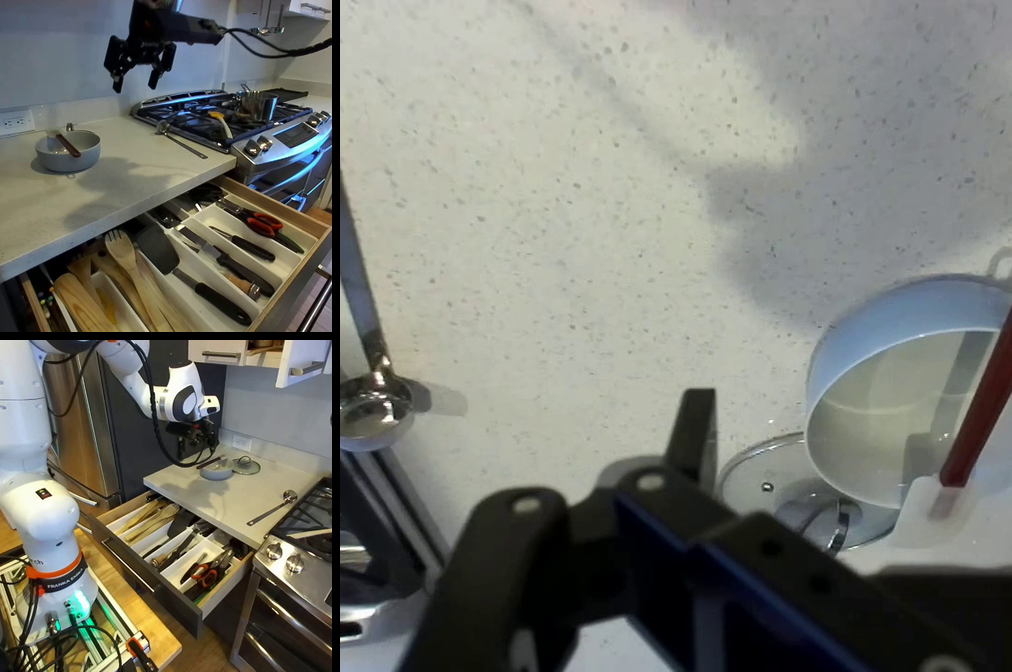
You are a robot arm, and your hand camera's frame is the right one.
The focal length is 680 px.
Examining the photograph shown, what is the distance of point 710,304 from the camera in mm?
435

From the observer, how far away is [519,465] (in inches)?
22.40

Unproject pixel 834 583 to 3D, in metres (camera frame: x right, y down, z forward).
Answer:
(0.020, 0.030, 0.082)

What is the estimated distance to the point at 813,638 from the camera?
74mm

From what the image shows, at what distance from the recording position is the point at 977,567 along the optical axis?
0.65 meters

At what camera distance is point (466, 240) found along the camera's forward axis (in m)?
0.42

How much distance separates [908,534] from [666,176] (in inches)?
15.54

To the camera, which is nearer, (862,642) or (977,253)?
(862,642)

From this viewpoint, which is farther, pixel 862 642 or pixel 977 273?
pixel 977 273

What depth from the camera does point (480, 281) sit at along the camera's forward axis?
0.44m

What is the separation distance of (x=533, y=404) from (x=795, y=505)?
235 millimetres

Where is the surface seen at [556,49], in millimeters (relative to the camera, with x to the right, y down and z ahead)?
(-55, -136, 335)

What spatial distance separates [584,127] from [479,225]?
92 mm

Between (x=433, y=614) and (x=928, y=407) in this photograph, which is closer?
(x=433, y=614)

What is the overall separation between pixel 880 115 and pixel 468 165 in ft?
0.72

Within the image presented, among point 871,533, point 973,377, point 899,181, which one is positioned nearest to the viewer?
point 899,181

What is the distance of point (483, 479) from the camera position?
58.7 cm

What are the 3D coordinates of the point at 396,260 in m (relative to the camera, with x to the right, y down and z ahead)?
(-0.164, -0.045, 0.434)

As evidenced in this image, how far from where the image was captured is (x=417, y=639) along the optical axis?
8.6 cm

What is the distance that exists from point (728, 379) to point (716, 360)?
23 millimetres

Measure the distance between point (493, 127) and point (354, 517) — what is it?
14.07 inches

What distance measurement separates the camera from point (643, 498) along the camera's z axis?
111 millimetres

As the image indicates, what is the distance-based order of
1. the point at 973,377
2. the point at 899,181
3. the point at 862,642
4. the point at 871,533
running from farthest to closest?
the point at 871,533, the point at 973,377, the point at 899,181, the point at 862,642
